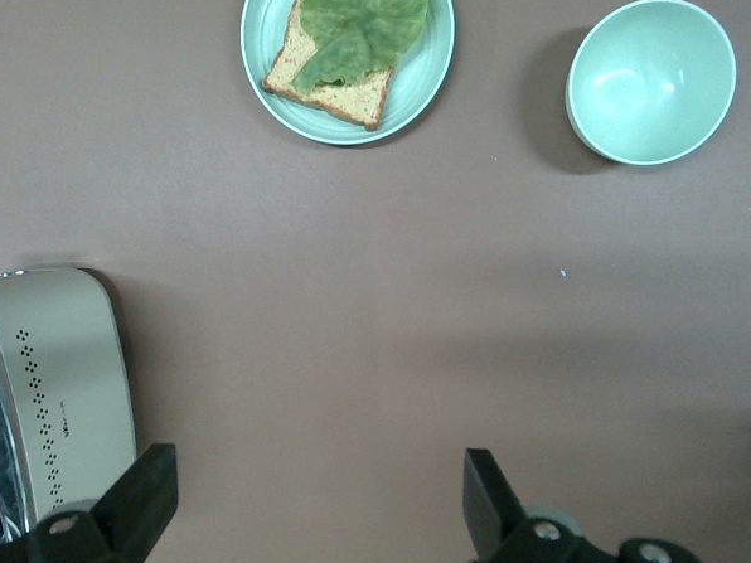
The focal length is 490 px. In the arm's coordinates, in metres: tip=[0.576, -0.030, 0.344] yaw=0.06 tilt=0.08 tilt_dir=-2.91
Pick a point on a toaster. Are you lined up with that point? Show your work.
Toaster: pixel (57, 384)
Spot straight below the gripper: (367, 316)
Error right in the image ≈ -0.261 m
Error up in the image ≈ -0.040 m
Image right, in the arm's axes = (cos(yaw), sin(yaw)) = (cos(0.06), sin(0.06)) = (0.998, 0.060)
Image up, in the arm's axes = (-sin(yaw), cos(yaw)) = (-0.060, 0.998)
Move = error right * image right + error up * image up = -0.261 * (0.998, 0.060) + (-0.040) * (-0.060, 0.998) = (-0.258, -0.056) m
Goal = tip + move = (0.576, -0.030) + (-0.258, -0.056) = (0.318, -0.086) m
Distance to move = sqrt((-0.258)^2 + (-0.056)^2) = 0.264 m
Lined up (within 0.02 m)? 0.264 >= 0.02, so no
